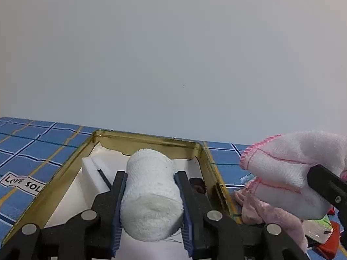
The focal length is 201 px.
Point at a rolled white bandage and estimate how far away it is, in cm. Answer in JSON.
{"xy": [151, 202], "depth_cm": 8.5}
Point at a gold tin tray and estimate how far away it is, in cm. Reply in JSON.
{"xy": [208, 158], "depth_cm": 29.8}
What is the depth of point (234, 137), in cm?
49.9
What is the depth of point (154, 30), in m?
0.432
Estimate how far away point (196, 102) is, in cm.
48.0
